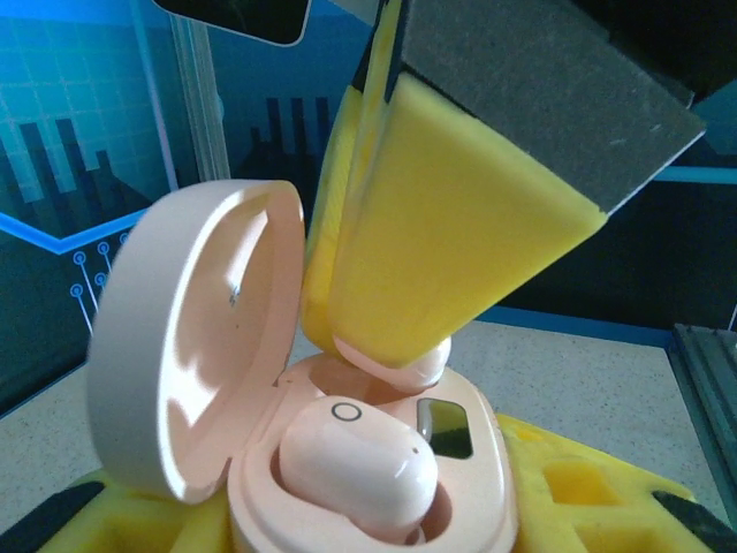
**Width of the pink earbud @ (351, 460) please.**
Roughly 2.0 cm.

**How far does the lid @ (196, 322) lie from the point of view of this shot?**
6.3 cm.

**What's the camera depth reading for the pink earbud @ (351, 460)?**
Roughly 5.4 cm from the viewpoint.

